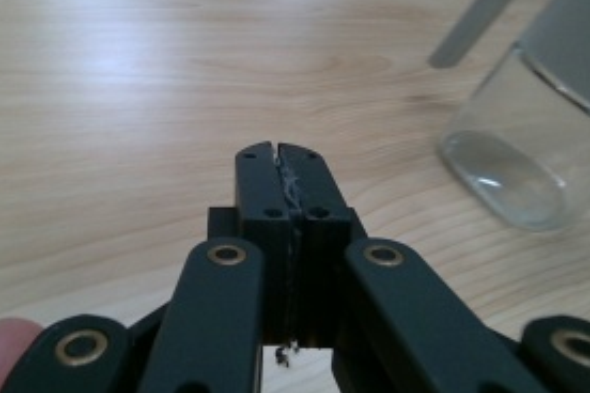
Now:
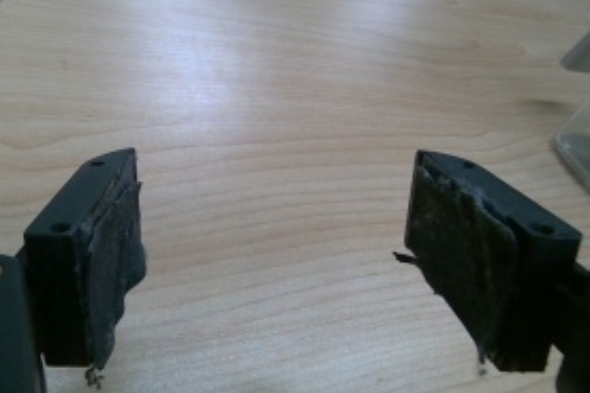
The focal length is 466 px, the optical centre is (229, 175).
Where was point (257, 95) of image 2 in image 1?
[47, 183]
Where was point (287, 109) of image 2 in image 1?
[85, 199]
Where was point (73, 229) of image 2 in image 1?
on the gripper
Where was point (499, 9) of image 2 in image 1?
[371, 11]
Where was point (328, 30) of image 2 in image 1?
[161, 69]
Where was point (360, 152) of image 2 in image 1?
[174, 246]
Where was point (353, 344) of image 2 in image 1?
out of view
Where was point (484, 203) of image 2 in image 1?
on the gripper
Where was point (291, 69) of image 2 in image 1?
[102, 134]
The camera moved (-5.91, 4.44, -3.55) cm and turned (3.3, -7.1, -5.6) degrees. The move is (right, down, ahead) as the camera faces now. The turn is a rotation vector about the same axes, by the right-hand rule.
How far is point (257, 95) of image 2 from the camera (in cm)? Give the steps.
In image 1: (47, 183)
Lens distortion: small
Without the rotation = (47, 183) rotated by (-3.3, 7.1, 5.6) degrees = (109, 195)
Disparity in x = 109 − 257 = -148 px
Pixels from centre = 109 − 229 = -120 px
Depth = (focal length × move right − pixels from centre × move ahead) ÷ disparity = (466 × (-5.91) − (-120) × (-3.55)) ÷ (-148) = (-2754.06 − 426) ÷ (-148) = -3180.06 ÷ (-148) = 21.5 cm
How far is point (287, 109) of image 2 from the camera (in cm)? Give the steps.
In image 1: (85, 199)
Lens distortion: small
Without the rotation = (85, 199) rotated by (-3.3, 7.1, 5.6) degrees = (143, 214)
Disparity in x = 143 − 287 = -144 px
Pixels from centre = 143 − 229 = -86 px
Depth = (focal length × move right − pixels from centre × move ahead) ÷ disparity = (466 × (-5.91) − (-86) × (-3.55)) ÷ (-144) = (-2754.06 − 305.3) ÷ (-144) = -3059.36 ÷ (-144) = 21.2 cm
